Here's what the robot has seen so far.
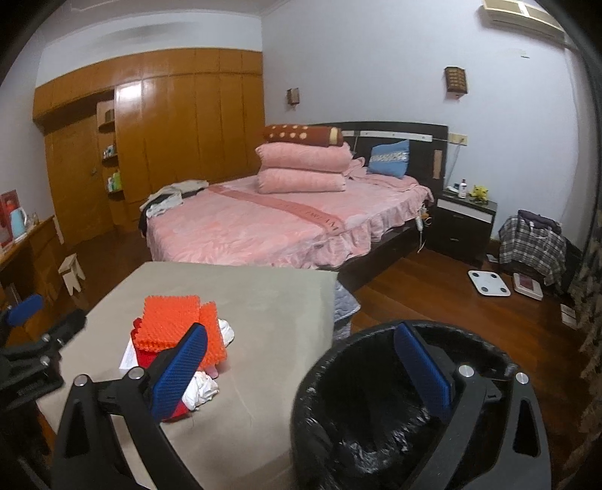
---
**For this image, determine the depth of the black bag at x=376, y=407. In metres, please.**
0.33

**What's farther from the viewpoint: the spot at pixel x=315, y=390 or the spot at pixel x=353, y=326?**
spot at pixel x=353, y=326

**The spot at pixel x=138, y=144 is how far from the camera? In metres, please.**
2.21

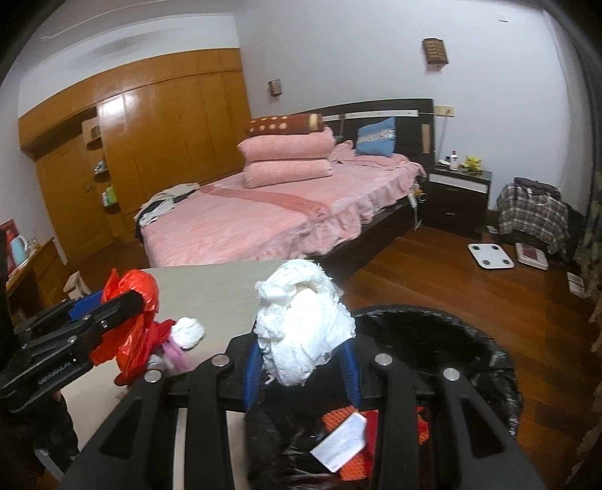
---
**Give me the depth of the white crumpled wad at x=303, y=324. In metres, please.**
0.10

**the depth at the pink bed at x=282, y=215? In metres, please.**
0.98

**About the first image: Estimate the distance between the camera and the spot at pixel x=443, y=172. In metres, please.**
1.64

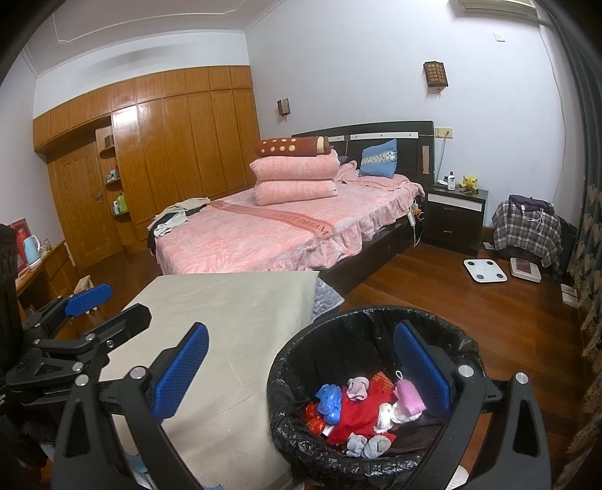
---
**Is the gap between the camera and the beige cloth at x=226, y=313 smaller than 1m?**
yes

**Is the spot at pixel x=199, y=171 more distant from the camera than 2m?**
yes

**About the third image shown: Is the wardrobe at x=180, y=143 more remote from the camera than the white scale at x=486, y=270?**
yes

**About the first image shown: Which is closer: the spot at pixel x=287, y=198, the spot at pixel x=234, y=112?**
spot at pixel x=287, y=198

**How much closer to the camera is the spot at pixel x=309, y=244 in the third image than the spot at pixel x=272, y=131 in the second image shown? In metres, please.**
0.25

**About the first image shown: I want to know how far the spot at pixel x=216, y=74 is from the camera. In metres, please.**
2.46

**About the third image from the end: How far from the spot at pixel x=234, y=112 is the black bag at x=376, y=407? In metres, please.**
3.79

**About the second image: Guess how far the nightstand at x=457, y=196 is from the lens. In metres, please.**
1.33

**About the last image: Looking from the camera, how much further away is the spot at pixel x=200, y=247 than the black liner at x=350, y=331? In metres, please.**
0.62

